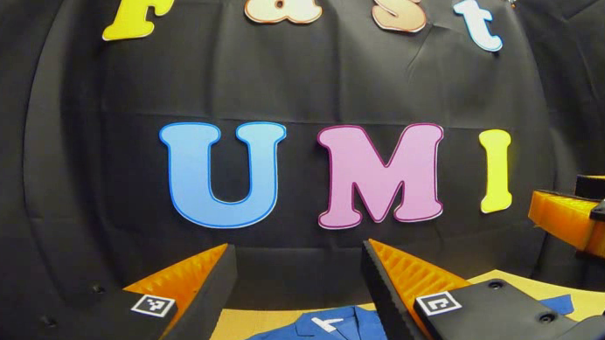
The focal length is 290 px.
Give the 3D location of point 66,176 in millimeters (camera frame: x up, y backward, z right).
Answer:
(-66, -628, -714)

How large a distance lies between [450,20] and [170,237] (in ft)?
3.83

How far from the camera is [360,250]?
0.75 meters

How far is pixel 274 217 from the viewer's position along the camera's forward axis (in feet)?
2.38

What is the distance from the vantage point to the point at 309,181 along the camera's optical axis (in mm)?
722

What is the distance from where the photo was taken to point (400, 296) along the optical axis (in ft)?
0.28

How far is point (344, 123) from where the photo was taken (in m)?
0.72

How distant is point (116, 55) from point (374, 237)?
97.5 cm

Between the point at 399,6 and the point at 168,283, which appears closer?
the point at 168,283

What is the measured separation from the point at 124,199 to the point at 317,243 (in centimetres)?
56.4

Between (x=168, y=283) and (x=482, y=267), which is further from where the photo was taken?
(x=482, y=267)

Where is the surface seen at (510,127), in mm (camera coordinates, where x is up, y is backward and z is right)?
(128, -747, 707)

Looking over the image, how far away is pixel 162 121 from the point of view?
676mm

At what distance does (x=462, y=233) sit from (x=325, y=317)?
19.55 inches

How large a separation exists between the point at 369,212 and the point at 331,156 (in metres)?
0.21

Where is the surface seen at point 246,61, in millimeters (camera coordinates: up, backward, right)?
(326, -683, -150)

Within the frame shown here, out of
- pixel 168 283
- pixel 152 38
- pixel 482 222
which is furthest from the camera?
pixel 482 222

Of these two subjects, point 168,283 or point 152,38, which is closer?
point 168,283

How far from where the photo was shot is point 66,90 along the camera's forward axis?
1.988 ft

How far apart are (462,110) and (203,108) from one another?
2.474 ft

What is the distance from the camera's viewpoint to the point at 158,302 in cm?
7.0

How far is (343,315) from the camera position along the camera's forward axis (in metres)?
0.68

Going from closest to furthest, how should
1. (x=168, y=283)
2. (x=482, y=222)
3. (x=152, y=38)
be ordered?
(x=168, y=283) → (x=152, y=38) → (x=482, y=222)
